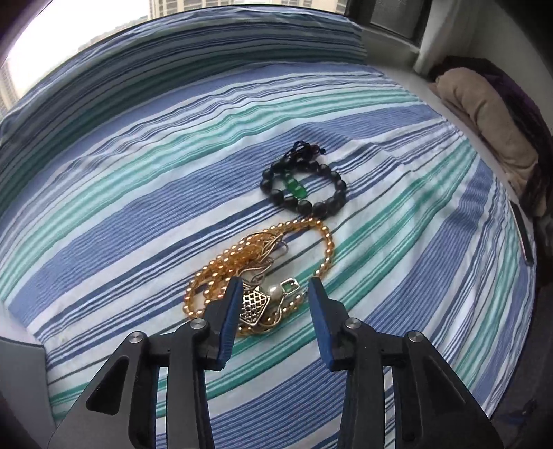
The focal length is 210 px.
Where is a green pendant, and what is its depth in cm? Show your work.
Pixel: (294, 187)
Edges: (283, 175), (304, 198)
Size in the image = √((304 − 283)² + (198 − 175)²) = 31 px
True size ≈ 3.0 cm
Distance = focal length × true size ÷ size in the image = 210 × 3.0 ÷ 31 = 20.3 cm
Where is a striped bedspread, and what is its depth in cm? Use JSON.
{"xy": [108, 231], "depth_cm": 16.0}
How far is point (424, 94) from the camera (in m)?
0.440
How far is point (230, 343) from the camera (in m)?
0.081
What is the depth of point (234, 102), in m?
0.259
